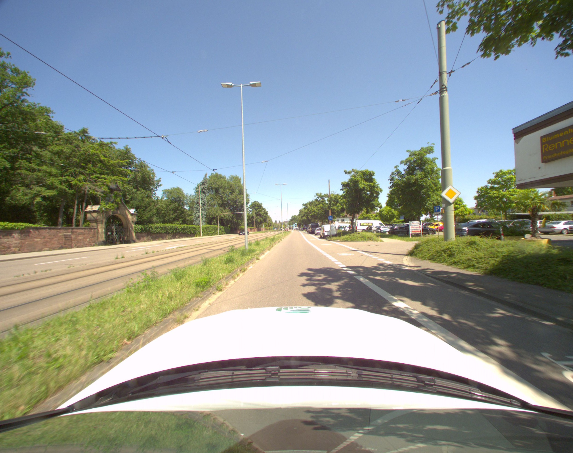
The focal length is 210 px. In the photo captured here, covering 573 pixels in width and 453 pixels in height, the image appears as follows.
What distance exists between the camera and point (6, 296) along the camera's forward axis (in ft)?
18.7

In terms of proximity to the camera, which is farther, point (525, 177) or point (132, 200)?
point (132, 200)

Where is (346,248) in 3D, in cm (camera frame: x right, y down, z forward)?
(392, 164, 1498)

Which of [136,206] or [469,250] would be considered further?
[136,206]

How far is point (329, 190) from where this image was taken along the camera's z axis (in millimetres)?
43673

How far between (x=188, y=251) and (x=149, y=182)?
20573 millimetres

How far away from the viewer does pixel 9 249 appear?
15.0 m

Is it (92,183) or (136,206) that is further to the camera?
(136,206)

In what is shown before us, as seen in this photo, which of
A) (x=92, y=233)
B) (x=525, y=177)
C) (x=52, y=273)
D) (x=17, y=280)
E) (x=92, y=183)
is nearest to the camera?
(x=17, y=280)

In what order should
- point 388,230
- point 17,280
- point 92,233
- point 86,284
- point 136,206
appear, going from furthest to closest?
point 388,230
point 136,206
point 92,233
point 17,280
point 86,284

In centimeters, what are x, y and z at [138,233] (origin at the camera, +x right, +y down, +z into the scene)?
(-1949, 103, 2749)

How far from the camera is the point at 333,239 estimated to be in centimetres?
2452

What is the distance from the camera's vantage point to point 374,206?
2450 centimetres

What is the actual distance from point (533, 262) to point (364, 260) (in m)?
5.35

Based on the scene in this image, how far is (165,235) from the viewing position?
108 ft

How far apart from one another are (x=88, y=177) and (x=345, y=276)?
27.7 metres

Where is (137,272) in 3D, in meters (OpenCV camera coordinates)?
(-6.04, 1.85, 8.48)

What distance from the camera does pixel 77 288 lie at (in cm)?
612

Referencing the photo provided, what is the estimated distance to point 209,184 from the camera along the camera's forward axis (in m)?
62.7

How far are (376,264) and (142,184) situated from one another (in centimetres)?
3417

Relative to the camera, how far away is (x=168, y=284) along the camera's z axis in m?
5.23

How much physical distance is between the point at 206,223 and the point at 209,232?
867 centimetres

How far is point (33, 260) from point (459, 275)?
71.0 feet
